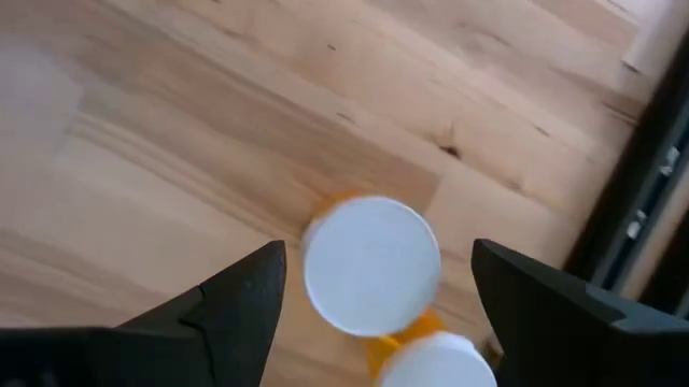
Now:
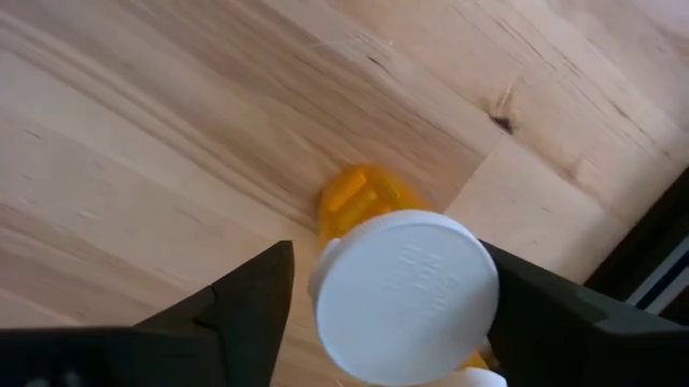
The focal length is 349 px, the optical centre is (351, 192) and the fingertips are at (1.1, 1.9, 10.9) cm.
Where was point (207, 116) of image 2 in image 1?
[220, 168]
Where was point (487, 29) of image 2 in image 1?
[424, 84]
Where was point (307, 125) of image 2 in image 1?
[294, 166]
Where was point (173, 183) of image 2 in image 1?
[194, 223]
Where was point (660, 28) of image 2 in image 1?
[551, 66]
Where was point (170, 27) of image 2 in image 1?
[193, 107]
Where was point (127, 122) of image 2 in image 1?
[160, 178]
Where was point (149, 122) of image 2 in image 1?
[176, 177]
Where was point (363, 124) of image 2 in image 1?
[338, 162]
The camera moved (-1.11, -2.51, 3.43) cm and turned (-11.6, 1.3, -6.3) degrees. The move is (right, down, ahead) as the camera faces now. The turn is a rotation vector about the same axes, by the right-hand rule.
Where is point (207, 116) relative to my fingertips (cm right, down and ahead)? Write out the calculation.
In image 1: (220, 168)
Lens distortion: small
Without the rotation = (220, 168) rotated by (11.6, -1.3, 6.3) degrees = (213, 79)
Shift in y = 79 - 116 = -37 px
Pixels from centre = 79 - 192 = -113 px
Depth = (focal length * move down - pixels from centre * move ahead) / shift = (349 * (-2.51) - (-113) * 3.43) / (-37) = (-875.99 - (-387.59)) / (-37) = -488.4 / (-37) = 13.2 cm
Right of the camera = (x - centre x) * depth / focal length = (207 - 351) * 13.2 / 349 = -5.4 cm
Down from the camera = (y - centre y) * depth / focal length = (116 - 192) * 13.2 / 349 = -2.9 cm
From the fingertips = (right, down, depth) - fingertips = (-5.4, -2.9, 13.2) - (1.1, 1.9, 10.9) = (-6.5, -4.8, 2.3) cm
Would closing now pinch that exact spot? no
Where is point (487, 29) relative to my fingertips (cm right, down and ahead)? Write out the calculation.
In image 1: (424, 84)
Lens distortion: small
Without the rotation = (424, 84) rotated by (11.6, -1.3, 6.3) degrees = (438, 11)
Shift in x = 438 - 487 = -49 px
Pixels from centre = 438 - 351 = 87 px
Depth = (focal length * move right - pixels from centre * move ahead) / shift = (349 * (-1.11) - 87 * 3.43) / (-49) = (-387.39 - 298.41) / (-49) = -685.8 / (-49) = 14.0 cm
Right of the camera = (x - centre x) * depth / focal length = (487 - 351) * 14.0 / 349 = 5.5 cm
Down from the camera = (y - centre y) * depth / focal length = (29 - 192) * 14.0 / 349 = -6.5 cm
From the fingertips = (right, down, depth) - fingertips = (5.5, -6.5, 14.0) - (1.1, 1.9, 10.9) = (4.4, -8.4, 3.1) cm
Would closing now pinch that exact spot? no
